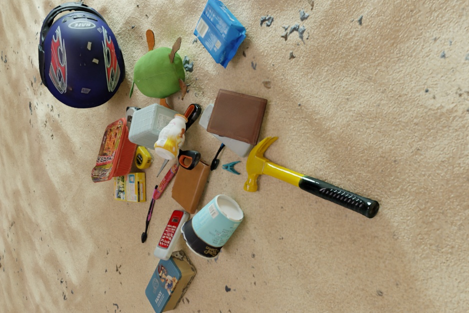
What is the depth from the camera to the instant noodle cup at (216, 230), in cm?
104.0
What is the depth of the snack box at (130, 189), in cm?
138.2
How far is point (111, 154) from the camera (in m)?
1.305
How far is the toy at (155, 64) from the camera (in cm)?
118.4
